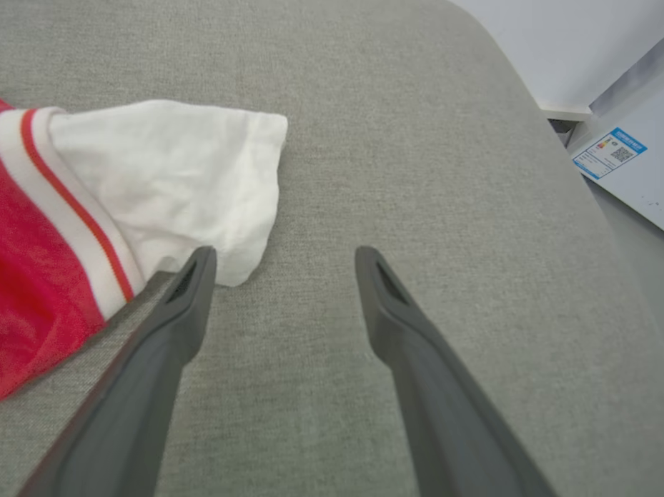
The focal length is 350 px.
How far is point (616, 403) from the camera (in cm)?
17.1
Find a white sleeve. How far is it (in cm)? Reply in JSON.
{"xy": [171, 160], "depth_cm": 13.0}
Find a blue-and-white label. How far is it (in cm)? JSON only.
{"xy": [610, 153], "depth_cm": 67.3}
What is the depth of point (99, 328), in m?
0.14
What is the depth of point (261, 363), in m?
0.15
